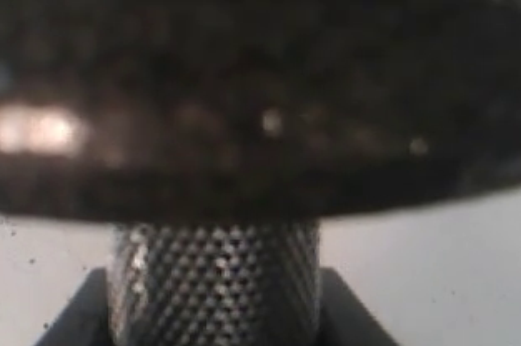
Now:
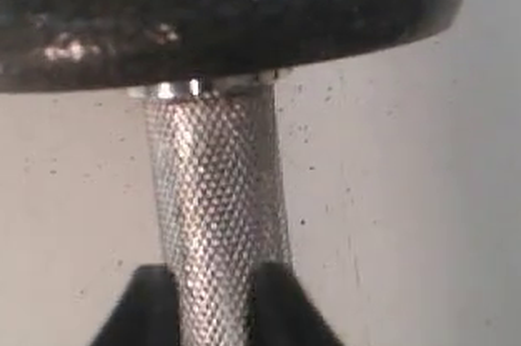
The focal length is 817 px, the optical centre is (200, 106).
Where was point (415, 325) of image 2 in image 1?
out of view
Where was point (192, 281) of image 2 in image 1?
moved
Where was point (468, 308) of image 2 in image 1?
out of view
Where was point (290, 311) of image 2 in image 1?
on the gripper
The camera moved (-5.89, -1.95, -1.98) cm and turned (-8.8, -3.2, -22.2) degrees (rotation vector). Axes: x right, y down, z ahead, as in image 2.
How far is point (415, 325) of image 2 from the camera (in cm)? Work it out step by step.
Same point in image 1: out of view, so can't triangulate
Estimated depth ≈ 21.0 cm
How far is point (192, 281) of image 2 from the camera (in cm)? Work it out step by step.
Same point in image 1: it moved, so can't triangulate
Estimated depth ≈ 11.5 cm
